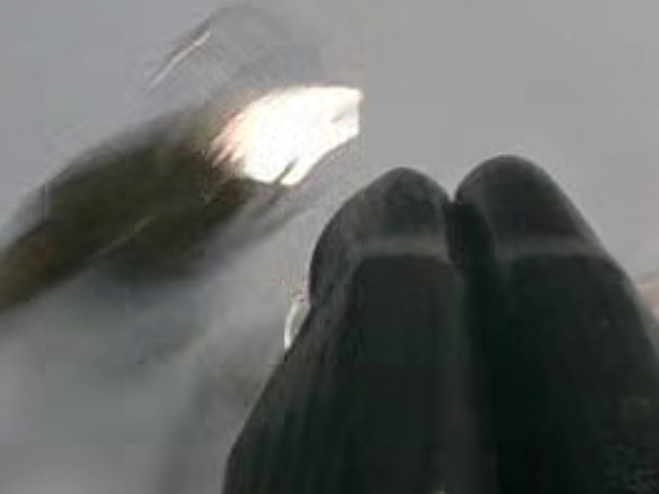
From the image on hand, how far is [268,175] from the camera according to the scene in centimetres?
16.4

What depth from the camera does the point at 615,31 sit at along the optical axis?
8.06 inches

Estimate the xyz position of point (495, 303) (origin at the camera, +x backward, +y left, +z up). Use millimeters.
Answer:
(-74, -12, -4)

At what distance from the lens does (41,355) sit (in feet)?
0.456

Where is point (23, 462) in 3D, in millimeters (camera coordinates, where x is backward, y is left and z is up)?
(-127, 37, -26)

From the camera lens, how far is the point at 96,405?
0.439 feet

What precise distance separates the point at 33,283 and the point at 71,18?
70mm

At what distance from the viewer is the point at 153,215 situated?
150 mm

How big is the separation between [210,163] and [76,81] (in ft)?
0.144

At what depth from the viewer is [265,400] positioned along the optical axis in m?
0.075

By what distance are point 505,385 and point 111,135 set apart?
0.378 feet

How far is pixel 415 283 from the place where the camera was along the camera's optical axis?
0.073 meters

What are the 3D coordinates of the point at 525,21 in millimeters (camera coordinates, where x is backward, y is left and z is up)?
(-205, -40, 46)

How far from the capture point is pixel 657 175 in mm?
170

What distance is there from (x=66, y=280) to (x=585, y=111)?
96 millimetres

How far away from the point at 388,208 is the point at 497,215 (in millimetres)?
10

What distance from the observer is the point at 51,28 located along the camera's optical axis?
19.4 centimetres
